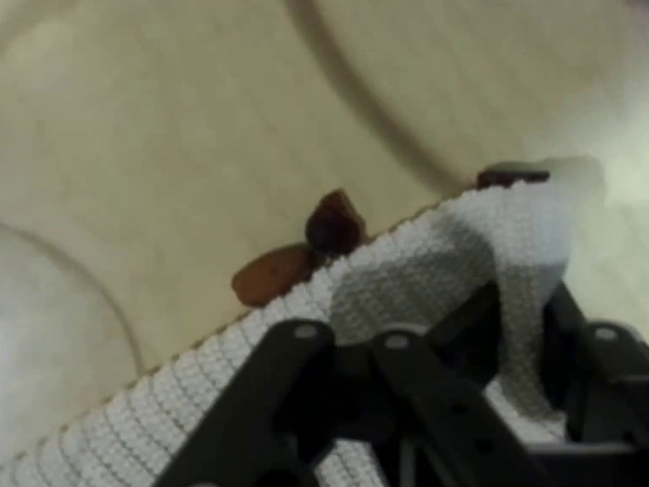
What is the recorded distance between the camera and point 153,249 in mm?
164

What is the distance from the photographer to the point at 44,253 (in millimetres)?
163

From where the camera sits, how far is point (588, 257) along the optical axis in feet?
0.551

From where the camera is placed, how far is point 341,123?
16.2 cm

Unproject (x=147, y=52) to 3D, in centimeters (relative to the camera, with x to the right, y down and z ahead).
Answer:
(-4.2, -4.6, 15.9)

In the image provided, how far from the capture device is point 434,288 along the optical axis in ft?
0.495

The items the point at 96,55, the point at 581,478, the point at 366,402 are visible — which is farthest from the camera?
the point at 96,55

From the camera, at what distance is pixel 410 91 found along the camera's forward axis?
162 mm

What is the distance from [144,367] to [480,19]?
0.125m

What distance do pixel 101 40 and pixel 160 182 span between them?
0.036 m

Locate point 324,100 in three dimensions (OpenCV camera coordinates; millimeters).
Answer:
(0, -37, 162)

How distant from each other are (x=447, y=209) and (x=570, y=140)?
4.5 cm

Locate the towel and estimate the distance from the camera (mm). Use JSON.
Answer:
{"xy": [111, 455], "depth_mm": 148}

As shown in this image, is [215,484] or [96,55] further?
[96,55]

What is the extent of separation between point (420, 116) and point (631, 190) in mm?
63

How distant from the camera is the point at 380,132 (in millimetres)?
163

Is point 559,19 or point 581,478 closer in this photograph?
point 581,478

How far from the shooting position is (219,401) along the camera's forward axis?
0.352 feet
